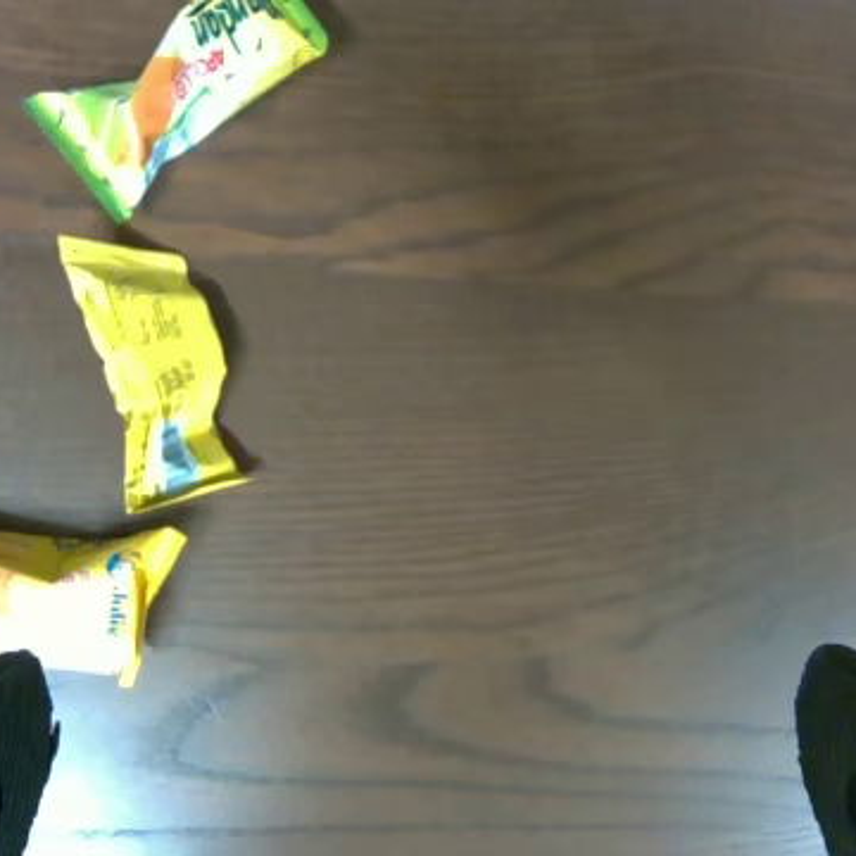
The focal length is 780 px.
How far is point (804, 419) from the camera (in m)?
0.409
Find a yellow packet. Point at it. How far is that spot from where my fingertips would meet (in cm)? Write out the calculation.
Where the fingertips would meet: pixel (409, 707), depth ≈ 9.5 cm
Yellow packet: pixel (146, 312), depth ≈ 30.5 cm
Forward = object depth − fingertip depth = 30.5 − 9.5 = 21.0 cm
Right of the fingertips ≈ -10.5 cm
Down from the fingertips ≈ -7.9 cm
Total distance = √(forward² + right² + down²) = √(21.0² + (-10.5)² + (-7.9)²) = 24.8 cm
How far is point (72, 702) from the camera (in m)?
0.323
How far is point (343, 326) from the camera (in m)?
0.354
